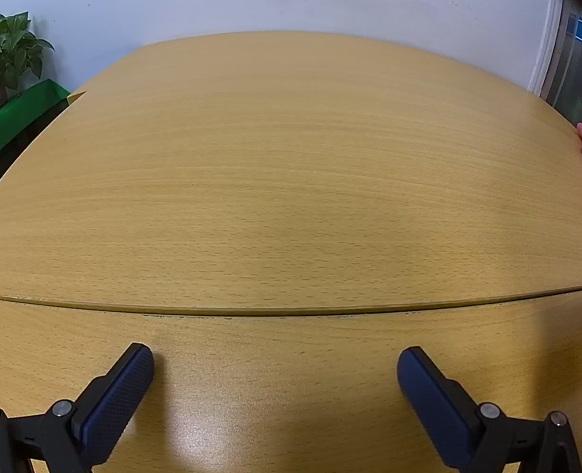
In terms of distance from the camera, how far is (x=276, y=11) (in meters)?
0.582

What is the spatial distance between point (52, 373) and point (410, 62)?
670mm

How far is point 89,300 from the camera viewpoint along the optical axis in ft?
0.379

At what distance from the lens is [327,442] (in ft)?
0.280

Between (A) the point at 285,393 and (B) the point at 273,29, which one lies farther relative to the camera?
(B) the point at 273,29

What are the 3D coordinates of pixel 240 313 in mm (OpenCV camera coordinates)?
(-21, 33, 118)

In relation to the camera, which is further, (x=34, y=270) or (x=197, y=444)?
(x=34, y=270)

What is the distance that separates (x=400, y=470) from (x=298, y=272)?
0.098 meters

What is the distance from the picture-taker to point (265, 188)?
0.561 feet

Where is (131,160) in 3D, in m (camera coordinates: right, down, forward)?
(-0.120, -0.061, 0.192)

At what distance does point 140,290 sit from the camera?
12.2 cm

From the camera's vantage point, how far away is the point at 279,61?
0.373 meters

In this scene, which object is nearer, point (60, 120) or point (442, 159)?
point (442, 159)

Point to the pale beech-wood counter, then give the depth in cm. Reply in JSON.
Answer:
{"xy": [272, 198], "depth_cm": 16.5}

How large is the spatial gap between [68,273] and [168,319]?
72mm

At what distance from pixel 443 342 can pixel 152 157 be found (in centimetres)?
21.9

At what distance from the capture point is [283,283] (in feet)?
0.423

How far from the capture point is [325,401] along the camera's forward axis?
9.6cm
